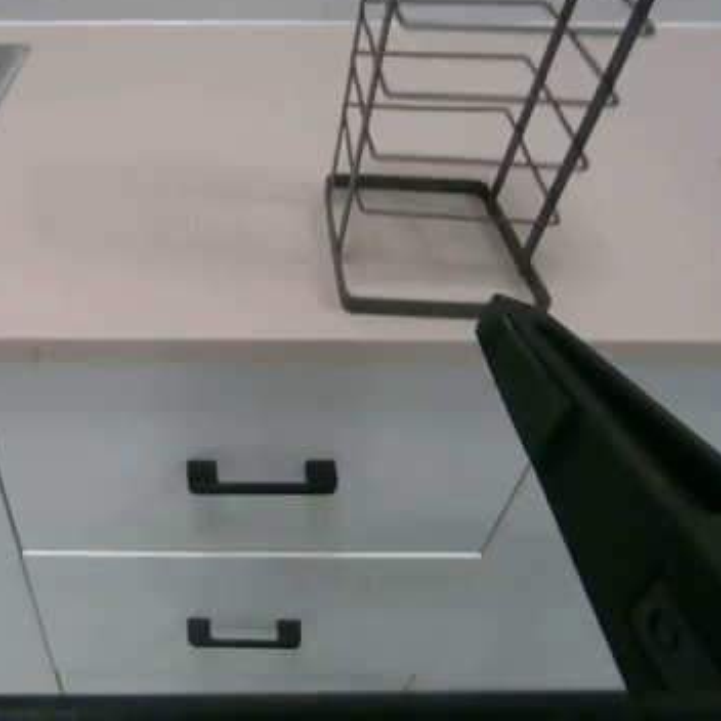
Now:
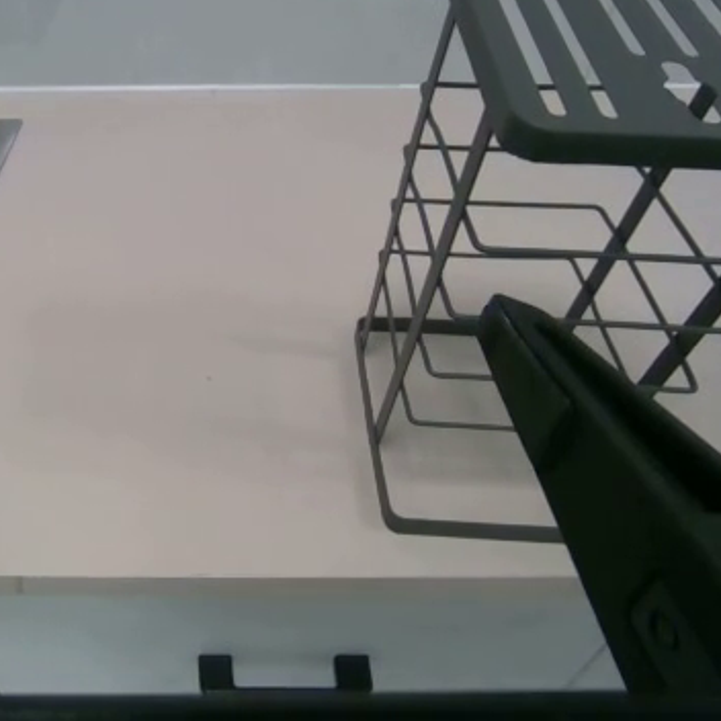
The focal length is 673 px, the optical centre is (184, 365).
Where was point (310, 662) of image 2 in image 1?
[284, 460]
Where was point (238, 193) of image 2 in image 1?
[224, 97]
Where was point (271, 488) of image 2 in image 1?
[245, 284]
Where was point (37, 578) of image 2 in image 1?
[45, 337]
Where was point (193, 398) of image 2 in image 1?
[180, 228]
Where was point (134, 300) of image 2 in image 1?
[130, 166]
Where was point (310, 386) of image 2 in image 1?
[282, 221]
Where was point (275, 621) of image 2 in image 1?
[249, 408]
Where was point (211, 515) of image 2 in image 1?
[194, 299]
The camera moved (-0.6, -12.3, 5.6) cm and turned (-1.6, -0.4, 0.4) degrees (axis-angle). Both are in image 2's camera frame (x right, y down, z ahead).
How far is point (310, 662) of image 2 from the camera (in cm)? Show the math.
In image 1: (284, 460)
Lens distortion: small
Corrected for the turn = (284, 460) rotated by (1.6, 0.4, -0.4) degrees = (289, 440)
Shift in y = 440 - 662 = -222 px
Pixels from centre = 440 - 365 = 75 px
Depth = (focal length * move down - pixels from centre * move ahead) / shift = (673 * (-12.3) - 75 * 5.6) / (-222) = (-8277.9 - 420) / (-222) = -8697.9 / (-222) = 39.2 cm
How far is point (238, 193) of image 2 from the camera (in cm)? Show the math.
In image 1: (224, 97)
Lens distortion: small
Corrected for the turn = (224, 97) rotated by (1.6, 0.4, -0.4) degrees = (227, 75)
Shift in y = 75 - 193 = -118 px
Pixels from centre = 75 - 365 = -290 px
Depth = (focal length * move down - pixels from centre * move ahead) / shift = (673 * (-12.3) - (-290) * 5.6) / (-118) = (-8277.9 - (-1624)) / (-118) = -6653.9 / (-118) = 56.4 cm
